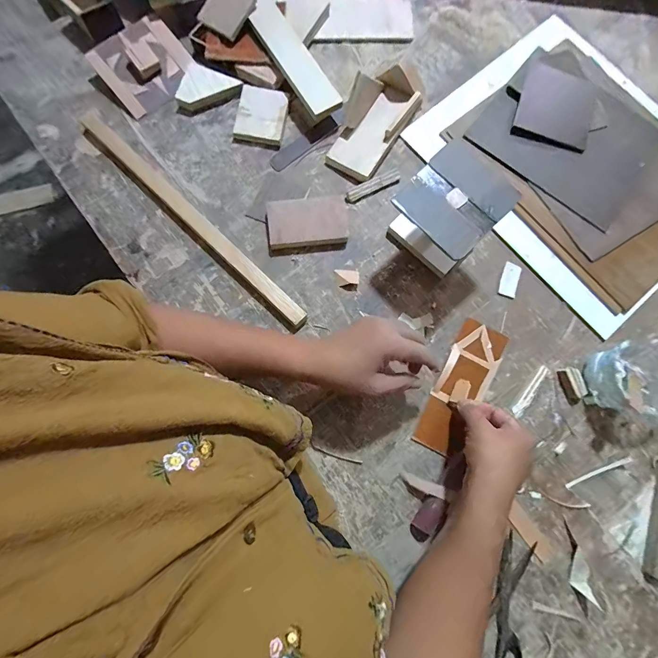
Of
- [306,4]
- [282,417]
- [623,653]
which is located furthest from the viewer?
[306,4]

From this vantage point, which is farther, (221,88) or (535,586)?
(221,88)

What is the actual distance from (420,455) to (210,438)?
0.940 feet

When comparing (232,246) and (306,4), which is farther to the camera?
(306,4)

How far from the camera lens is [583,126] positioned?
485 mm

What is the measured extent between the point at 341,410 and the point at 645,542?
15.41 inches

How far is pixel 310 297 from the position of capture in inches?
17.60

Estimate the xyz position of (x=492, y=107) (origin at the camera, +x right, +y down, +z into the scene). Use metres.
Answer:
(0.241, -0.326, 0.494)

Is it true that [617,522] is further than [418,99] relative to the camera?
No

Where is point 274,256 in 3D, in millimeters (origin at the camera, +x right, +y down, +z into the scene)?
(-74, -98, 455)

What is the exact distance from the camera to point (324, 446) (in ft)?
1.349

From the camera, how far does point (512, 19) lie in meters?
0.526

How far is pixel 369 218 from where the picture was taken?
1.531ft

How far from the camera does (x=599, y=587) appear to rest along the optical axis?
1.278ft

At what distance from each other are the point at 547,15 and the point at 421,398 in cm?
63.4

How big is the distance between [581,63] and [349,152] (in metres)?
0.378

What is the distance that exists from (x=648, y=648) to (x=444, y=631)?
1.023ft

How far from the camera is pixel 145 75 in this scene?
18.91 inches

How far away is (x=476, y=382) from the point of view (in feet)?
1.388

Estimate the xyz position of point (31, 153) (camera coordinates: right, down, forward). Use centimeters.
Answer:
(-120.1, -71.1, 135.4)

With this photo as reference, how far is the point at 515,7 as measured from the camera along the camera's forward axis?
0.531 meters

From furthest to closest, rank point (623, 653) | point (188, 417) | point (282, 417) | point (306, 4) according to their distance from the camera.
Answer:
1. point (306, 4)
2. point (623, 653)
3. point (282, 417)
4. point (188, 417)

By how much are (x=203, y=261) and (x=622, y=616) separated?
661 millimetres
